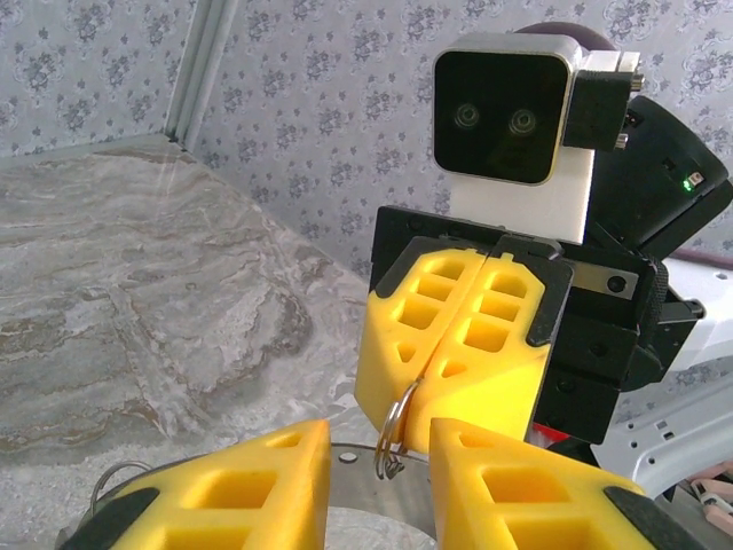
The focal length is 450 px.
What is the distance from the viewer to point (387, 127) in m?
0.706

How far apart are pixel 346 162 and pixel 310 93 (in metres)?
0.123

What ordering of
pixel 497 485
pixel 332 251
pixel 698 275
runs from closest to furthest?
pixel 497 485, pixel 698 275, pixel 332 251

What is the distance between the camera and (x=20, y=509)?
31.3 centimetres

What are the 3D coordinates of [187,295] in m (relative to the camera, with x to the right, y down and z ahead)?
(-0.219, 0.023, 0.531)

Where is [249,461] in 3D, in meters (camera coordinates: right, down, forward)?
(-0.020, 0.030, 0.072)

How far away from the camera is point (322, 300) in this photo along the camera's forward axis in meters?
0.646

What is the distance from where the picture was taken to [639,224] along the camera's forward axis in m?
0.208

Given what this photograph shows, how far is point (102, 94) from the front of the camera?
0.649m

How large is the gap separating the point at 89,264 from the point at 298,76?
431mm

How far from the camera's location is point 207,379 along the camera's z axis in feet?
1.514

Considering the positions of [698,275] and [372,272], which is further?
[698,275]

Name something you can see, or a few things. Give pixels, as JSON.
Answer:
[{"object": "keyring", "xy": [395, 434]}]

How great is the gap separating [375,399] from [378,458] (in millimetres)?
16

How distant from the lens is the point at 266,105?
0.764m

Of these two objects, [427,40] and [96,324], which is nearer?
[96,324]

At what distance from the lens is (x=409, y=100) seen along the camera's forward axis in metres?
0.679
